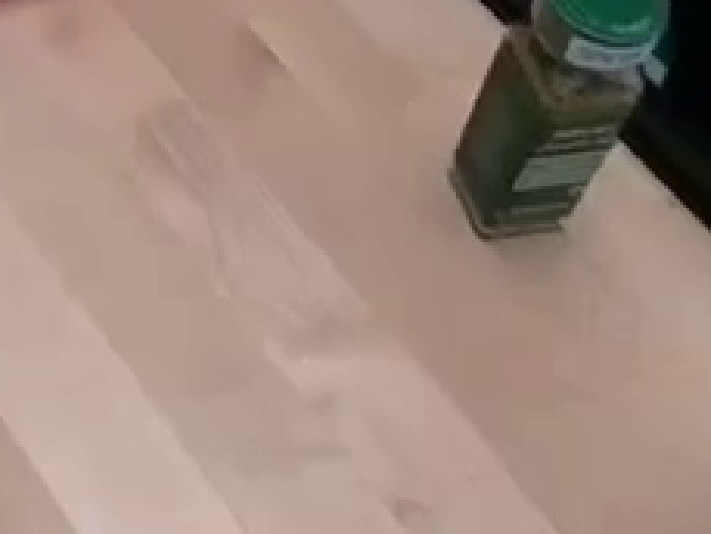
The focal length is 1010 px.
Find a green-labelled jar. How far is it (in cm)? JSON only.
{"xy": [566, 85], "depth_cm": 34.8}
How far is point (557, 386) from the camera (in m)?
0.391
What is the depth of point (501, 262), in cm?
41.5
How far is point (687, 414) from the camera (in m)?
0.394
